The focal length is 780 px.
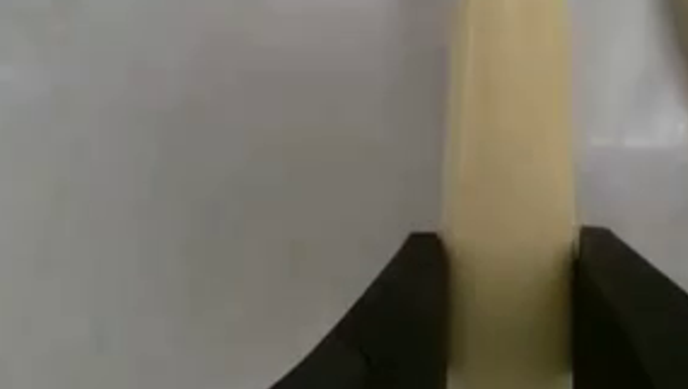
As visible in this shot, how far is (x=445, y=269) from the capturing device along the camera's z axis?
9.4cm

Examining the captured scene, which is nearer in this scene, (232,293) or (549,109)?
(549,109)

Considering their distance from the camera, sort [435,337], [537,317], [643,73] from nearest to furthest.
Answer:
[435,337], [537,317], [643,73]

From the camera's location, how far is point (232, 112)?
143 mm

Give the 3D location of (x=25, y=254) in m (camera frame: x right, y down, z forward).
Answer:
(-0.058, 0.011, 0.151)

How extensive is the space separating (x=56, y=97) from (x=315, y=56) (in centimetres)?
4.9

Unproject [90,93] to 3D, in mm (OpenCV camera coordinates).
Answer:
(-46, -19, 146)

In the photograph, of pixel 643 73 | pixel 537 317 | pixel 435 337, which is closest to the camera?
pixel 435 337

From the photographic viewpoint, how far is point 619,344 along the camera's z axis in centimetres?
7.3

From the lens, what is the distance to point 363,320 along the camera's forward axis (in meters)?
0.078

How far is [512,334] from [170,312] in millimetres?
73

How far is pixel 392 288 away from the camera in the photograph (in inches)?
3.39

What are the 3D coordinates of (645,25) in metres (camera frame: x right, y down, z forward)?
(0.052, -0.029, 0.130)

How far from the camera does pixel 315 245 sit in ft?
0.466

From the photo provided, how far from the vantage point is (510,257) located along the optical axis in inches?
3.88

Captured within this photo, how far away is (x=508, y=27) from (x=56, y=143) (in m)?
0.089

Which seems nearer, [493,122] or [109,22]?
[493,122]

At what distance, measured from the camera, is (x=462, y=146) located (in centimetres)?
10.2

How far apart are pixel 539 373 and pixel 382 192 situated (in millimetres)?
52

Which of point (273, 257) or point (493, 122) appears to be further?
point (273, 257)

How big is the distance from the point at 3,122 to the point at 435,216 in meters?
0.082

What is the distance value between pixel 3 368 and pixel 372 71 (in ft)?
0.289

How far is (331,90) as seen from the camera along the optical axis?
5.50 inches
